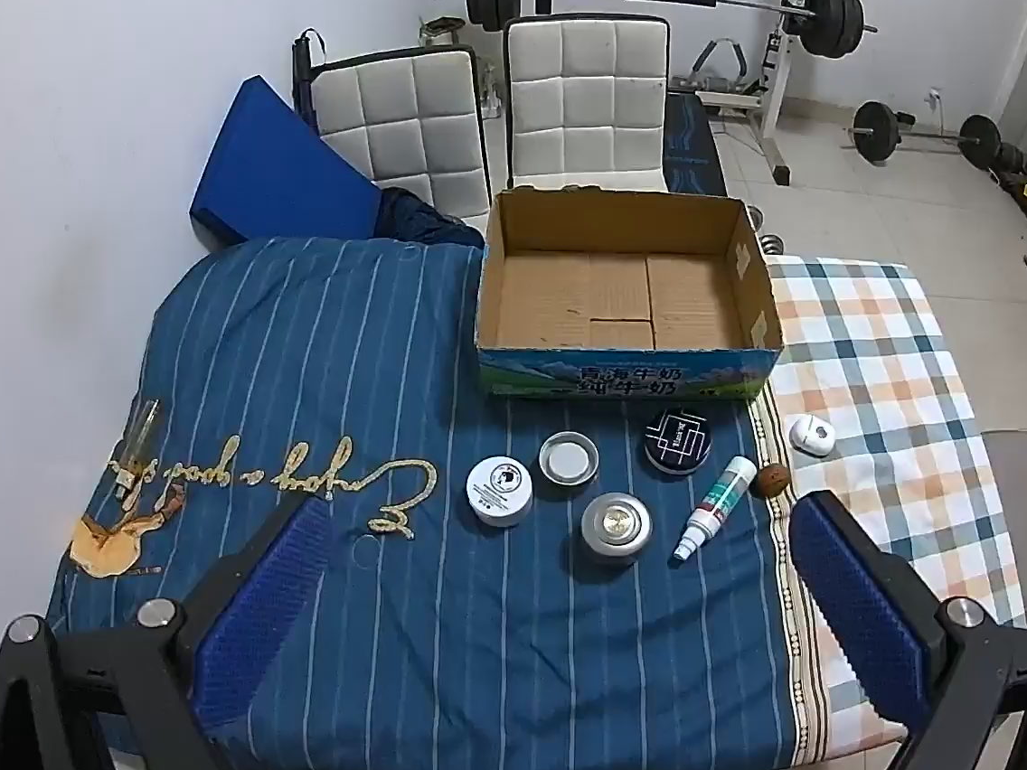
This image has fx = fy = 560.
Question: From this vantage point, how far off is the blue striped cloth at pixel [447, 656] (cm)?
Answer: About 42.8 centimetres.

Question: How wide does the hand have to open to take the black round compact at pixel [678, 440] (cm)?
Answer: About 7.0 centimetres.

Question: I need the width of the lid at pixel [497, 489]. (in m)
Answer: About 0.062 metres.

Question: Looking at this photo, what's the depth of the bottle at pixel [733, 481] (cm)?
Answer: About 52.7 centimetres.

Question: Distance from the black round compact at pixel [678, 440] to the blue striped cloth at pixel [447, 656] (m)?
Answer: About 0.313 metres.

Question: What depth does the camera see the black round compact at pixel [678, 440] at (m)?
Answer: About 0.555 metres.

